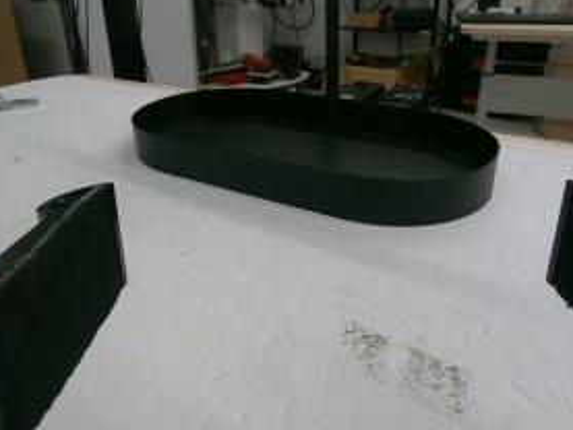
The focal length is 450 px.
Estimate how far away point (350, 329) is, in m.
0.190
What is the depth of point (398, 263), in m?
0.232
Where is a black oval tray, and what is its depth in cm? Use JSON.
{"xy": [396, 185], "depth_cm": 25.5}
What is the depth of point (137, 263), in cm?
23.5
